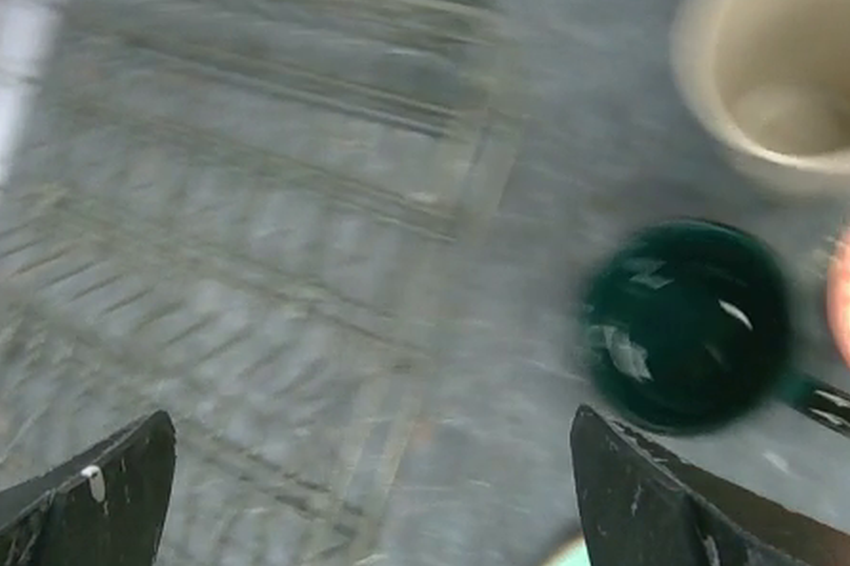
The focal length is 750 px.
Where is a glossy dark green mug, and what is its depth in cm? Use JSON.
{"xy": [688, 338], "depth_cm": 35.0}
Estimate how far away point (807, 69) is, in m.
0.333
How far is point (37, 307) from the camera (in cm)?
56.9
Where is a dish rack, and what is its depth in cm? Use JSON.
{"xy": [182, 185], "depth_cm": 51.9}
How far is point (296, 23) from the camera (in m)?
0.488
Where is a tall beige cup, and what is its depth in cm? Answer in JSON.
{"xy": [824, 46], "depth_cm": 30.9}
